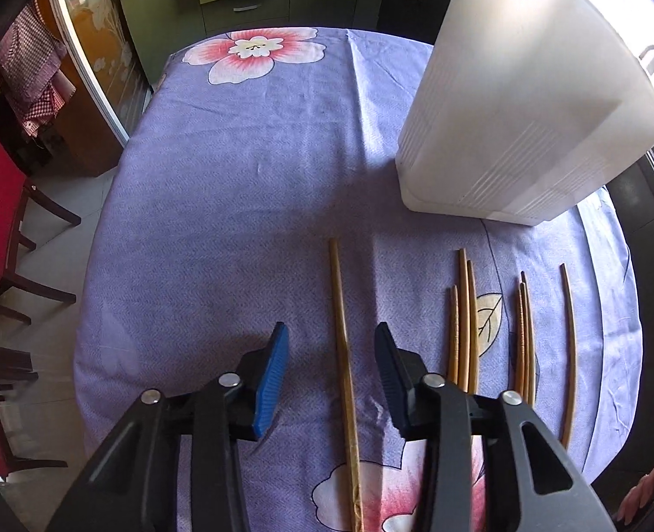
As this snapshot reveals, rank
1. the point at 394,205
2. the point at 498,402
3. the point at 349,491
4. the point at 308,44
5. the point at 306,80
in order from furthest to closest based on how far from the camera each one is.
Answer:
1. the point at 308,44
2. the point at 306,80
3. the point at 394,205
4. the point at 349,491
5. the point at 498,402

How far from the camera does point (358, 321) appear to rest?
138 millimetres

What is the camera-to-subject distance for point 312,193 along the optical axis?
16.0 centimetres

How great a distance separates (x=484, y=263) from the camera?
0.513 ft

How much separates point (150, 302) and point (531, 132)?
0.695ft

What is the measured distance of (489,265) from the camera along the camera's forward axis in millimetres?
156

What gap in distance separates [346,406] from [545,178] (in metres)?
0.164

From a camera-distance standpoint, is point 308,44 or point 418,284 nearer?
point 418,284

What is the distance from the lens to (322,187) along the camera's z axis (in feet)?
0.530

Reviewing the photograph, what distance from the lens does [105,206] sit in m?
0.146

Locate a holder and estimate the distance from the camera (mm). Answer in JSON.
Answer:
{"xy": [520, 124], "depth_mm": 76}

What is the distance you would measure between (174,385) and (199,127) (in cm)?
18.2

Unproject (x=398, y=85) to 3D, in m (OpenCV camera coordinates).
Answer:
(0.068, -0.172, 0.207)

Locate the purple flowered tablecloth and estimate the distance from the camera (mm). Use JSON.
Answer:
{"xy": [229, 197], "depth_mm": 154}

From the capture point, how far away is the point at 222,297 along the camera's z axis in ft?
0.444

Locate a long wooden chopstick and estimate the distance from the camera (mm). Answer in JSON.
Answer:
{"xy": [342, 328], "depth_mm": 135}

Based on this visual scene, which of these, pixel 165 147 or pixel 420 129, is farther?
pixel 165 147

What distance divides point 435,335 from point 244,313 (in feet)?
0.347

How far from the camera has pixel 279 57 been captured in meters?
0.211

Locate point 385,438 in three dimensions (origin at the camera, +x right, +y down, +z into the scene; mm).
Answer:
(31, 92, 119)

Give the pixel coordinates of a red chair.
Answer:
(3, 197)
